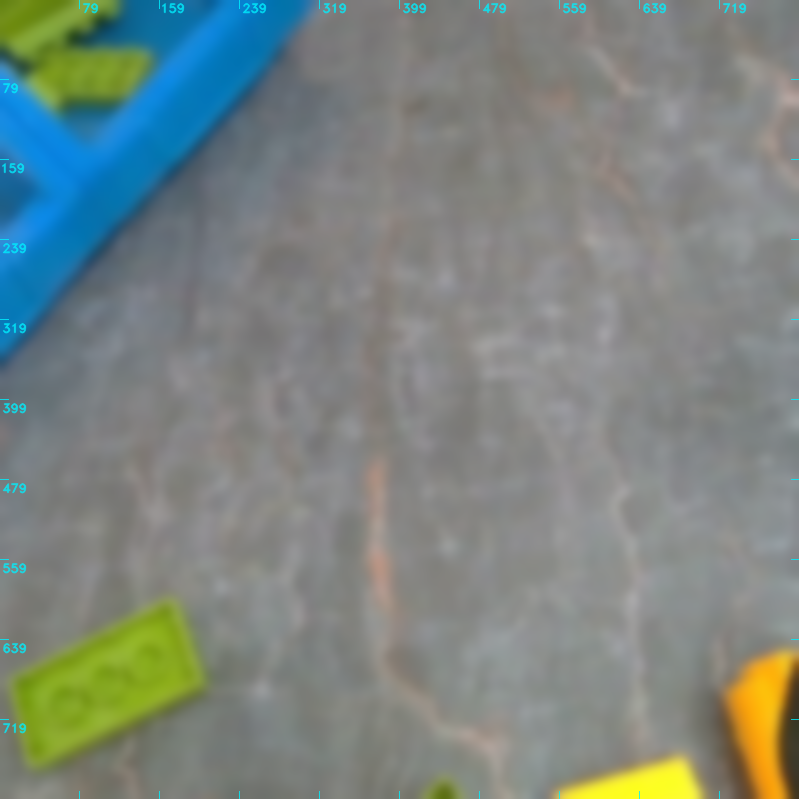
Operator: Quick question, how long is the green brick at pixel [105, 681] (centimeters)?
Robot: Approximately 6.7 cm.
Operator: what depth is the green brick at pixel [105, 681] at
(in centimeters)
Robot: It's about 33.2 cm away.
